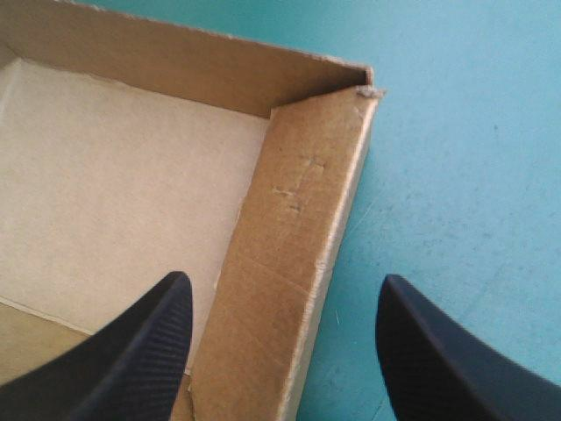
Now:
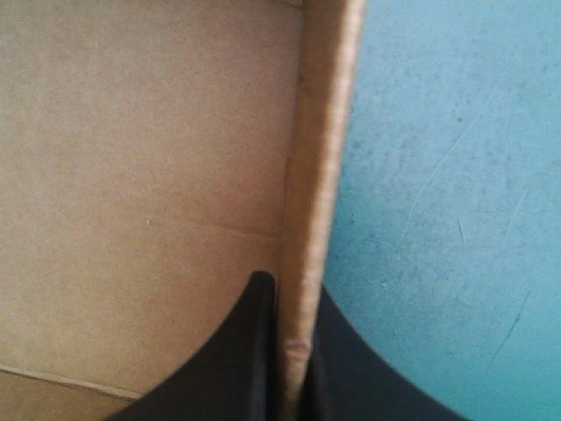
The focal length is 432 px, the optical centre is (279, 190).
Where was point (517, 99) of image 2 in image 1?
[384, 219]
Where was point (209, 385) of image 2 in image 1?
on the gripper
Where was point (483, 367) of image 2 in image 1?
out of view
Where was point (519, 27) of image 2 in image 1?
[387, 167]
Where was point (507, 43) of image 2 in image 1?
[377, 177]
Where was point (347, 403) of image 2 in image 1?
on the gripper
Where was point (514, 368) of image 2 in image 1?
out of view
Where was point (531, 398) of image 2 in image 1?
out of view
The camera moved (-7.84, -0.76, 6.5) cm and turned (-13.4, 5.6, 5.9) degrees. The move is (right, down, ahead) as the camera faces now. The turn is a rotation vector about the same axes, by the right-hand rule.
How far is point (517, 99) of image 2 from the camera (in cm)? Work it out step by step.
Same point in image 1: (384, 219)
Lens distortion: small
Without the rotation = (384, 219) rotated by (13.4, -5.6, -5.9) degrees = (338, 109)
Shift in x = 338 − 517 = -179 px
Pixels from centre = 338 − 279 = 59 px
Depth = (focal length × move right − pixels from centre × move ahead) / shift = (432 × (-7.84) − 59 × 6.5) / (-179) = (-3386.88 − 383.5) / (-179) = -3770.38 / (-179) = 21.1 cm
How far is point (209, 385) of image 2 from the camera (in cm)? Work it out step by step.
Same point in image 1: it moves with the camera, so can't triangulate
Depth ≈ 6.8 cm
